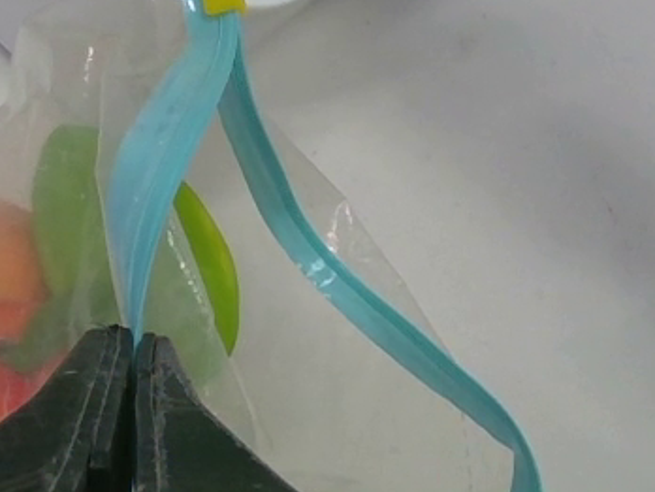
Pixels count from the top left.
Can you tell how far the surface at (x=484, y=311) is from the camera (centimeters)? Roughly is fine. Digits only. 47
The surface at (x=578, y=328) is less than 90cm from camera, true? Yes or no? yes
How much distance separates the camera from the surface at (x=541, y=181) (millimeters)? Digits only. 538
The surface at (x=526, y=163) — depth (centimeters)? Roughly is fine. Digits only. 54
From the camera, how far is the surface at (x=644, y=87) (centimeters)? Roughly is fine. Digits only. 63
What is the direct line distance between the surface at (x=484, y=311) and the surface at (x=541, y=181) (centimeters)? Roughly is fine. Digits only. 11
